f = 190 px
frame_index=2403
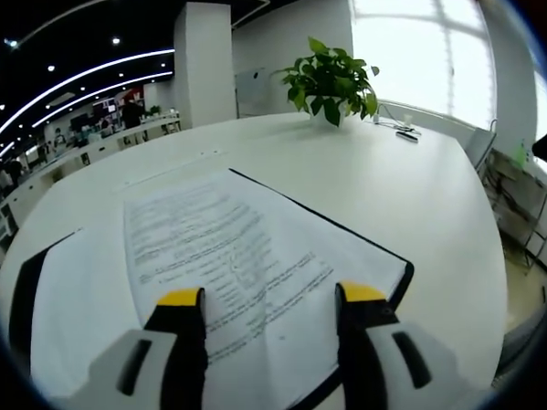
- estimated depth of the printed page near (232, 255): 15 centimetres.
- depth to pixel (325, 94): 57 centimetres.
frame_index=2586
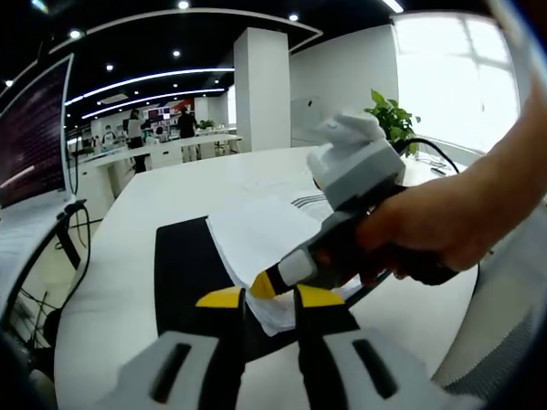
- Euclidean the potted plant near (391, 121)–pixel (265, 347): 97 centimetres.
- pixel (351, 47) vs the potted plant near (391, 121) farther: Pixel (351, 47).
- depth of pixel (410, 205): 9 centimetres.
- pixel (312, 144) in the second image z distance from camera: 339 centimetres.
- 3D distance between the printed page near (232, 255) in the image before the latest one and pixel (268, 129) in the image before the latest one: 62 centimetres.
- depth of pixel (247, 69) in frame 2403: 297 centimetres.
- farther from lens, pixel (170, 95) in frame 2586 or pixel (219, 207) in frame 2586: Pixel (170, 95) in frame 2586.
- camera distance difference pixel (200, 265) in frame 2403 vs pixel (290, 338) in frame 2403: 5 centimetres.
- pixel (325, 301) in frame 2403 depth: 11 centimetres.
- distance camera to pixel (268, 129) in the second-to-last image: 68 centimetres.
